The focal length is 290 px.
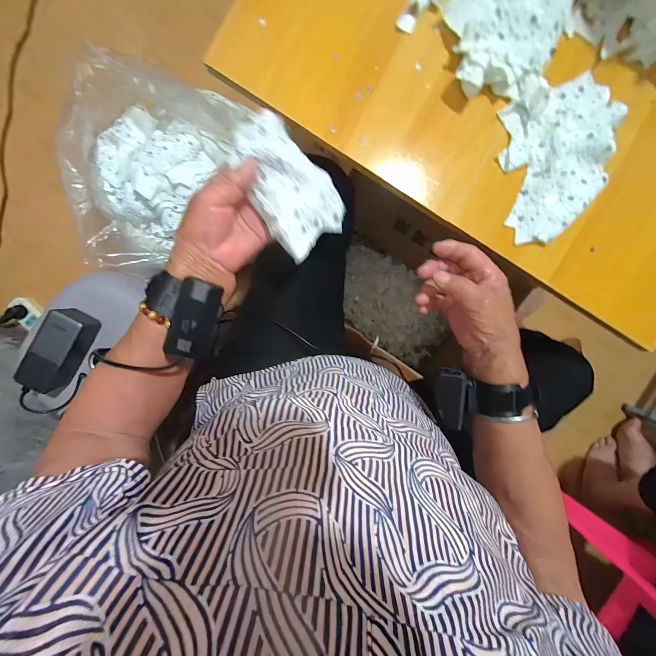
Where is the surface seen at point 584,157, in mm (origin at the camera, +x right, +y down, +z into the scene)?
(276, -183, 317)

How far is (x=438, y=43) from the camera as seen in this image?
1.008 ft

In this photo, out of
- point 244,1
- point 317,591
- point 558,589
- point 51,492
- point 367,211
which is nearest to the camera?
point 317,591

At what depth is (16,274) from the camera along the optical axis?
77.4 centimetres

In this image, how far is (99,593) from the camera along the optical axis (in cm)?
11.6

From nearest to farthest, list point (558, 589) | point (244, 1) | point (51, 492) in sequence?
1. point (51, 492)
2. point (558, 589)
3. point (244, 1)

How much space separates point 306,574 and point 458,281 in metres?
0.277

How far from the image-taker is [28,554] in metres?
0.130

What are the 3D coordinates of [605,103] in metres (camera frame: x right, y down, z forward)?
(0.291, -0.236, 0.310)

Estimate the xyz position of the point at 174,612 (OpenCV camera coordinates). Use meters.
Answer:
(-0.061, 0.114, 0.116)

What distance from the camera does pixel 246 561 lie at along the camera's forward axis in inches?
5.38

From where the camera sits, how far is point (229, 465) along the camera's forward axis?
0.632ft

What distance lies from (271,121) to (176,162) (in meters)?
0.338

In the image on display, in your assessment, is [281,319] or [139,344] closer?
[139,344]

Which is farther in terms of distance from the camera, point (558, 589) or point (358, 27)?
point (358, 27)

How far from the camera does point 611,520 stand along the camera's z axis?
2.770 feet

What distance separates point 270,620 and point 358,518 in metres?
0.071

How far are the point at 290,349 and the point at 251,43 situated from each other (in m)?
0.330

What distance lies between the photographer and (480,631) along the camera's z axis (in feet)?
0.470

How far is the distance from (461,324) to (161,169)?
1.776 feet

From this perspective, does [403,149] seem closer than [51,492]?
No

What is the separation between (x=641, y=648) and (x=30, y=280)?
5.138 ft

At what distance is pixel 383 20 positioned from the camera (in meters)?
0.300
